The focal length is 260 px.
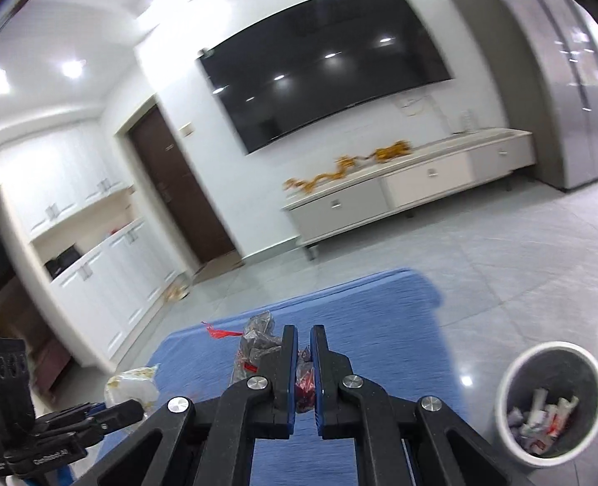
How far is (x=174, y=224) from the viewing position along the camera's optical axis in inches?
110.05

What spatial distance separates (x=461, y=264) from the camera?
100.2cm

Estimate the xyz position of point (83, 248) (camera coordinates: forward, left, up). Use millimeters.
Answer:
(1855, 2129, 13)

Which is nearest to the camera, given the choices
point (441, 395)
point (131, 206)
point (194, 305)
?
point (441, 395)

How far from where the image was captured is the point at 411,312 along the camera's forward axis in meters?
0.32

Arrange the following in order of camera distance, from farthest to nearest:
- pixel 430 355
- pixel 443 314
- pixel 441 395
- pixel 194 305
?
pixel 194 305 > pixel 443 314 > pixel 430 355 > pixel 441 395

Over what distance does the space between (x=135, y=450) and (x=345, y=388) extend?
0.07m

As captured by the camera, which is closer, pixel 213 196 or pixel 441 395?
pixel 441 395

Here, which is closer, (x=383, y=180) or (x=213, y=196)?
(x=383, y=180)

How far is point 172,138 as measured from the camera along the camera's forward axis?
237.2 centimetres

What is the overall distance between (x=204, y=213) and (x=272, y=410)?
2.85 m

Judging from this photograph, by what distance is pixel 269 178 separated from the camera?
182.0 centimetres

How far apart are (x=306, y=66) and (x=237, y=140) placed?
0.73 metres

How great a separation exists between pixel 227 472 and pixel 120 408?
0.16 metres

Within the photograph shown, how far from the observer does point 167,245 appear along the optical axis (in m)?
2.70

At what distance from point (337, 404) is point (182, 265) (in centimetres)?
306.6

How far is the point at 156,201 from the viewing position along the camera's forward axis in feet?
8.64

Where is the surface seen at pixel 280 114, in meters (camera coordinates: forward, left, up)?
(1.556, 0.123, 0.865)

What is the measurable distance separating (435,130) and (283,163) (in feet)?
3.66

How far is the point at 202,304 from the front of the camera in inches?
76.56

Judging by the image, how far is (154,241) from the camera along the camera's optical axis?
2615 mm

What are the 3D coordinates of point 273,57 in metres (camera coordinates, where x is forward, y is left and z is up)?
(1.384, 0.175, 1.259)

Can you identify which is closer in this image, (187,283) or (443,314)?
(443,314)
